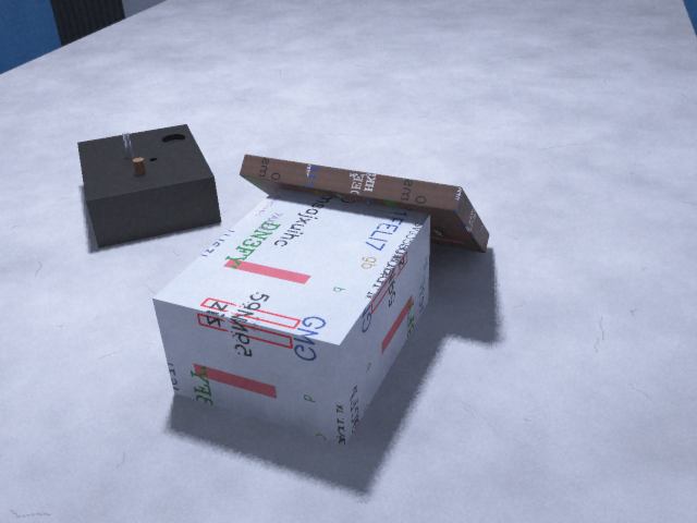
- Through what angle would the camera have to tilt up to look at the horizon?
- Approx. 32 degrees.
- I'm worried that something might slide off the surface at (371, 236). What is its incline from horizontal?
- Approx. 0 degrees.
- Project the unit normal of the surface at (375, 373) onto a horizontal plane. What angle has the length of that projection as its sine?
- Approx. 90 degrees.
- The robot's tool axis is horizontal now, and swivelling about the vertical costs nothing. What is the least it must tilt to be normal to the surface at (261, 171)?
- Approx. 42 degrees.
